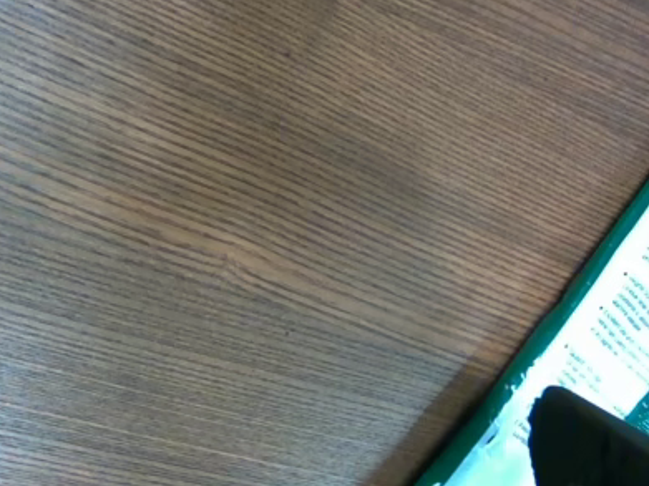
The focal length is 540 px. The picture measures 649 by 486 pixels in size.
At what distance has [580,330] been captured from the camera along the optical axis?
8.57 inches

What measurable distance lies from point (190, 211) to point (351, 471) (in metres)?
0.112

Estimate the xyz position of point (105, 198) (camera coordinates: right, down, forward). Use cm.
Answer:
(-6.7, -1.4, 15.7)

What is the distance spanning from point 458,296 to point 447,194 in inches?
1.46

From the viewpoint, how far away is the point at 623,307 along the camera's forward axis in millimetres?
223

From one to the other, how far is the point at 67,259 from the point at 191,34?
3.08 inches

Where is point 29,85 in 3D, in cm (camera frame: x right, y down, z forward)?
(-8.5, -4.6, 14.5)

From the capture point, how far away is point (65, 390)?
163 millimetres

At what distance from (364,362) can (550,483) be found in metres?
0.104

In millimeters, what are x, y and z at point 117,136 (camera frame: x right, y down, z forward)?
(-62, -32, 155)

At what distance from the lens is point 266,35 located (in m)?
0.164

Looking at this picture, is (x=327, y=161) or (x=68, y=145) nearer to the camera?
(x=68, y=145)

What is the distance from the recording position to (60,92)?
148mm

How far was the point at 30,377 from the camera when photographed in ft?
0.520

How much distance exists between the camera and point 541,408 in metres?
0.096

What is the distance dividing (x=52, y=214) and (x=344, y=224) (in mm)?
93

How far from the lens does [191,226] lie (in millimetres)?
166

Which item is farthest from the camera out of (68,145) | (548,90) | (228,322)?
(548,90)

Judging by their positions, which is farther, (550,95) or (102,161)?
(550,95)

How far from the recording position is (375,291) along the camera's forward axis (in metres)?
0.190

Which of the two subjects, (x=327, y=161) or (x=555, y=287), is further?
(x=555, y=287)

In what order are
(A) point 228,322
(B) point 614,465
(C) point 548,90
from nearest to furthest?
(B) point 614,465 < (A) point 228,322 < (C) point 548,90

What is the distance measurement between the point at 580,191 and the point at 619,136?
2.5 centimetres
